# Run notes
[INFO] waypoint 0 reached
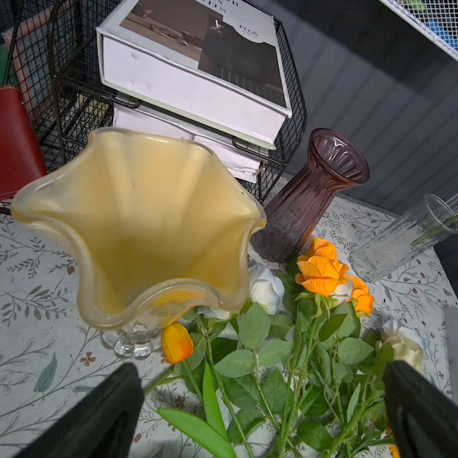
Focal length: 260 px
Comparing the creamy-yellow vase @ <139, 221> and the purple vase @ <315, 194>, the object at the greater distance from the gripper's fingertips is the purple vase.
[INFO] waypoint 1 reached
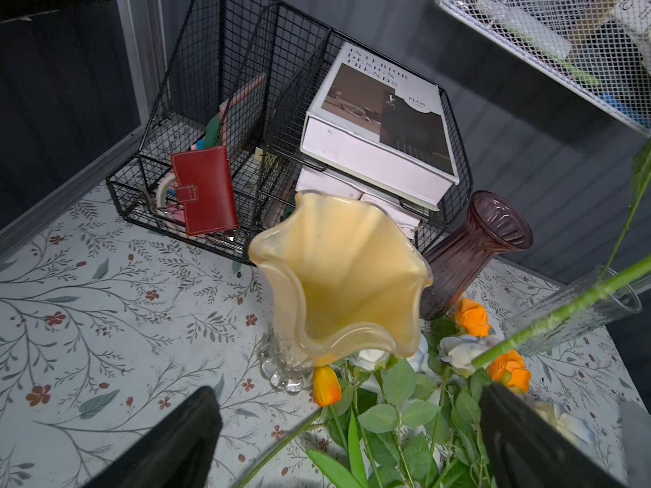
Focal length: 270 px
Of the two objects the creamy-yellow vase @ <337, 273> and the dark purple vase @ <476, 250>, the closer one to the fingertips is the creamy-yellow vase.
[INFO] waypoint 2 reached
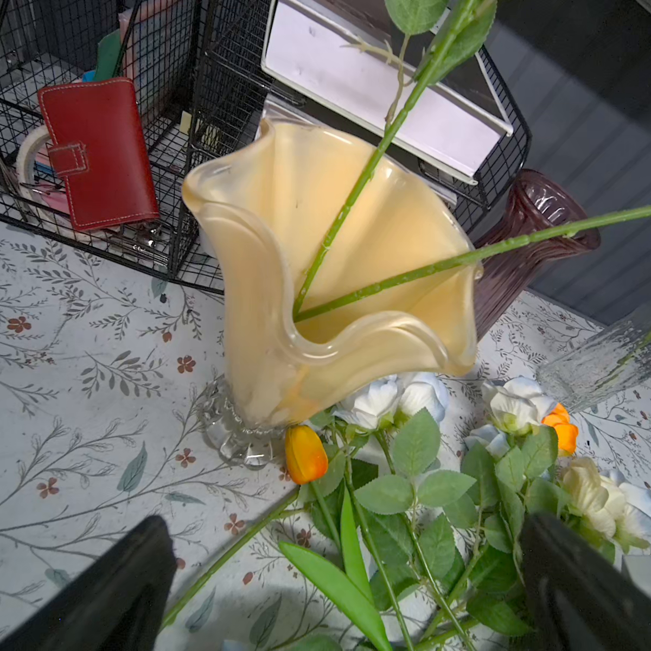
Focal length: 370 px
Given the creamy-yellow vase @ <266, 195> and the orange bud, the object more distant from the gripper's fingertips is the orange bud.
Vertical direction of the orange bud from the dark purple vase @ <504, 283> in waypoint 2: down
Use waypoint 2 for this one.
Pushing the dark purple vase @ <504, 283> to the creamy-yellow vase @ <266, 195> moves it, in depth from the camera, closer
